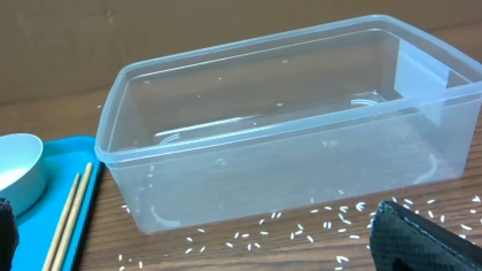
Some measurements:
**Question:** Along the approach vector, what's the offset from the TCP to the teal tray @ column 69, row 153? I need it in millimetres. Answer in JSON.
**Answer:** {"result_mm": 326}

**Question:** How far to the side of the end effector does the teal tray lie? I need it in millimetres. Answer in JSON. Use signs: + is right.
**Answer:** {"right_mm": -160}

